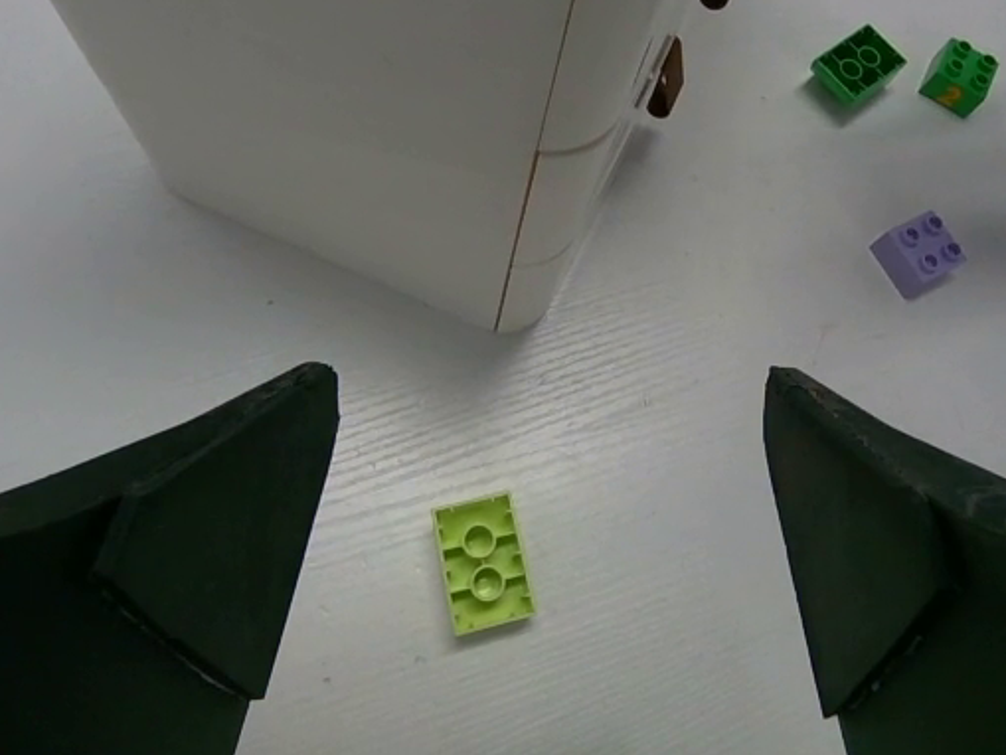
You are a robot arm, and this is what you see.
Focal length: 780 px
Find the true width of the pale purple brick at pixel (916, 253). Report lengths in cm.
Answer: 3.6
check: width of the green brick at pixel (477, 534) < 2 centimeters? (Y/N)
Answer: N
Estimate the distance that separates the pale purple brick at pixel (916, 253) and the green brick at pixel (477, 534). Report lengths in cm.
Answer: 25.2
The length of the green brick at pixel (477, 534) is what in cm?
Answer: 4.6
